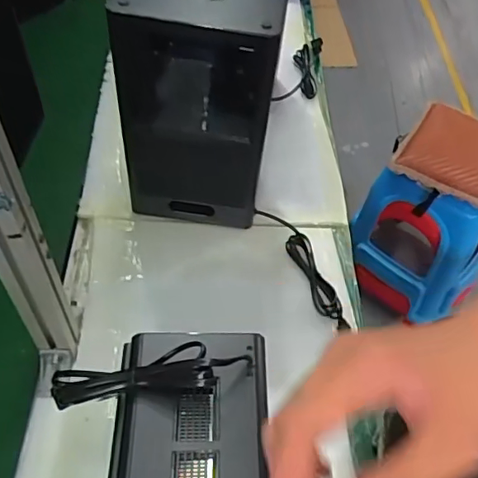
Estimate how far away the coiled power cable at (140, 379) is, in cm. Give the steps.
Endpoints: (52, 397), (248, 354)
True size ≈ 18.4 cm
Apparent size = sqrt((248 - 52)^2 + (397 - 354)^2) = 201 px
Focal length ≈ 540 px
Depth = focal length * true size / apparent size = 540 * 18.4 / 201 = 49.4 cm
